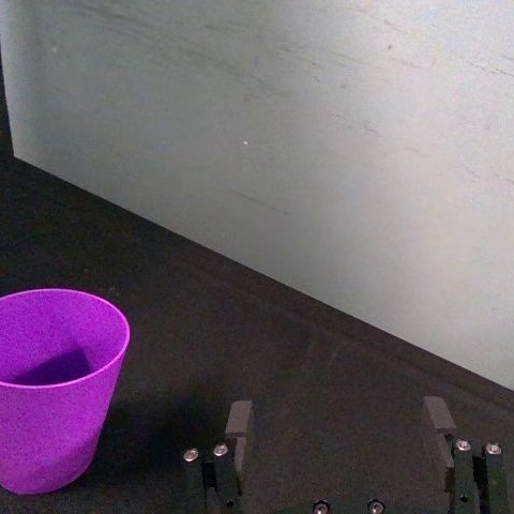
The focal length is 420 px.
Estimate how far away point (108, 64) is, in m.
0.74
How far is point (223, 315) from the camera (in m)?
0.36
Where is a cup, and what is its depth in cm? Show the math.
Pixel: (46, 348)
Opposite edges: (48, 289), (48, 492)
Apparent size = 492 - 289 = 203 px
Physical size ≈ 10.3 cm
Distance from the camera = focal length × physical size / apparent size = 420 × 10.3 / 203 = 21.3 cm
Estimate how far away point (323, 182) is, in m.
0.69
